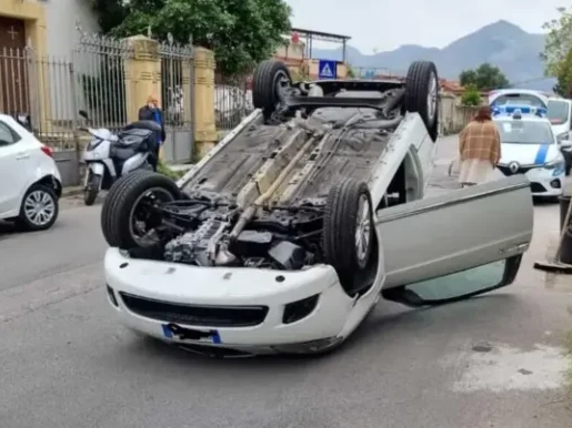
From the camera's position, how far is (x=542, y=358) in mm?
4833

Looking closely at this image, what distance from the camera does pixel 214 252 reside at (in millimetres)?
4705

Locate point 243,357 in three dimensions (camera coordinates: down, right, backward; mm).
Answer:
(962, -281, -4944)

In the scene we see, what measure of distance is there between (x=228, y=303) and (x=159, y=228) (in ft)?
4.08

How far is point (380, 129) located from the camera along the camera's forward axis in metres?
6.27

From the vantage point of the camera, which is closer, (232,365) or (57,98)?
(232,365)

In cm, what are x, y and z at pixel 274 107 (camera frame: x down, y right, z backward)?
(-104, -11, -717)

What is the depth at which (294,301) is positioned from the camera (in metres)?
4.37

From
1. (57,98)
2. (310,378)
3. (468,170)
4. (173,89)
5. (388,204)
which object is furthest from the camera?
(173,89)

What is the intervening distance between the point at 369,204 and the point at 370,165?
0.88m

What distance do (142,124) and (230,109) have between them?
24.2 ft

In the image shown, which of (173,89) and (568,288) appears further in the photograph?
(173,89)

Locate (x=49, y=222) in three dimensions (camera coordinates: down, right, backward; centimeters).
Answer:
(11, -299, -954)

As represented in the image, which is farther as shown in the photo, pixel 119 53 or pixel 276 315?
pixel 119 53

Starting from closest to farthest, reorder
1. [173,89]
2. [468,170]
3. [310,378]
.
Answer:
1. [310,378]
2. [468,170]
3. [173,89]

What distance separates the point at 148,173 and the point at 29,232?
455 cm

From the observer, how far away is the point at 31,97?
13.5 meters

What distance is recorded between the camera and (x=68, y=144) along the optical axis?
529 inches

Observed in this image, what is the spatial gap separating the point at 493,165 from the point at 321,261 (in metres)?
6.74

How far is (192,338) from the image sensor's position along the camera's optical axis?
4529 mm

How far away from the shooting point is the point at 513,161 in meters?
12.6

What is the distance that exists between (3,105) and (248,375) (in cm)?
1155

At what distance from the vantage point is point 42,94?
13559 millimetres
